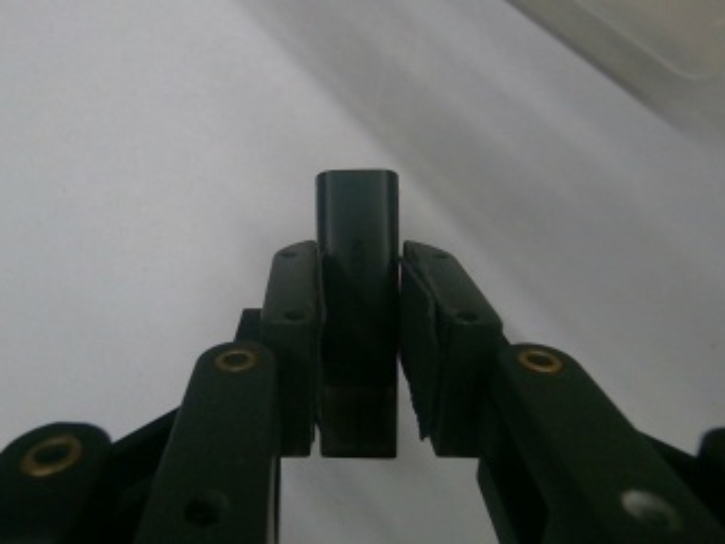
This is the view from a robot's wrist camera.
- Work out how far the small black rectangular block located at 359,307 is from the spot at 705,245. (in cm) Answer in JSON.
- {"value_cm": 11.0}
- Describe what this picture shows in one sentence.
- A black two-fingered gripper is positioned around a dark, elongated object above a plain white surface, with part of a pale container visible in the top right corner.
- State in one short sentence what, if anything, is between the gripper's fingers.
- A dark rectangular object is between the gripper's fingers.
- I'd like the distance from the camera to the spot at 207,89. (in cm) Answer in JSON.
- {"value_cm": 16.0}
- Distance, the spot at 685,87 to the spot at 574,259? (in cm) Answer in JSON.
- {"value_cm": 6.8}
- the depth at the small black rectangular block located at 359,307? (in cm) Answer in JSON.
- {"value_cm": 8.9}
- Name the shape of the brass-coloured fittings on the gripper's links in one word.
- Round
